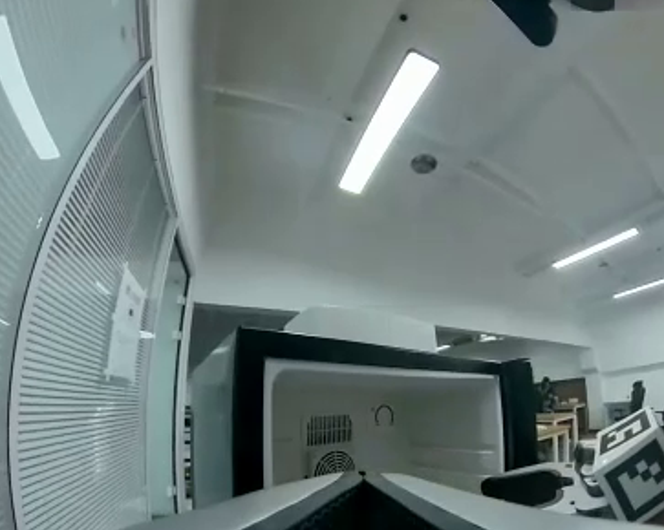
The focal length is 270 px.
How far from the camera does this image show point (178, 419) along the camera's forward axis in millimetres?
2028

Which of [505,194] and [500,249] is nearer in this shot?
[505,194]

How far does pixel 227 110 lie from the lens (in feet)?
7.50

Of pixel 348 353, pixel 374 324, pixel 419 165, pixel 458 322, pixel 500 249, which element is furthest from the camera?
pixel 500 249

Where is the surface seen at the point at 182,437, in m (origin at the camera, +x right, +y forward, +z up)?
(-1.388, 1.995, -1.451)

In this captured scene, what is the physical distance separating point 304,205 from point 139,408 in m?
2.73

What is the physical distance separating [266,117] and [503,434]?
271.5 centimetres

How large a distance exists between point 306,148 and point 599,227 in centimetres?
402.2

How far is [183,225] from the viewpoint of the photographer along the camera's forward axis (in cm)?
202.4

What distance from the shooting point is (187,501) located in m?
1.79

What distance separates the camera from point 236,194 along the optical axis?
10.317ft

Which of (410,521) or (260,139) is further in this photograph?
(260,139)

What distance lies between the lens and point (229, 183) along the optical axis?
300.2 centimetres

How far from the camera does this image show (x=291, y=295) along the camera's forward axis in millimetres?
2957

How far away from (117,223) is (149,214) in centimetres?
39.6

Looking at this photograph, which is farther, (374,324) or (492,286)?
(492,286)

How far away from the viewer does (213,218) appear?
3063 mm

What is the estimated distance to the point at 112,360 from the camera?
0.95 metres

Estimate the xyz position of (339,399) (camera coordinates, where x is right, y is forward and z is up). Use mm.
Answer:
(10, 431, -227)

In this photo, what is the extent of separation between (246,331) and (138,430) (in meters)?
1.52

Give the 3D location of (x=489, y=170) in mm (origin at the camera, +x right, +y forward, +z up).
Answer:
(1676, 2814, 1108)

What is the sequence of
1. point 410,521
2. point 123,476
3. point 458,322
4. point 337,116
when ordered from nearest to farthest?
point 410,521, point 123,476, point 337,116, point 458,322

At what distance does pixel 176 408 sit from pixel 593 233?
18.408 feet
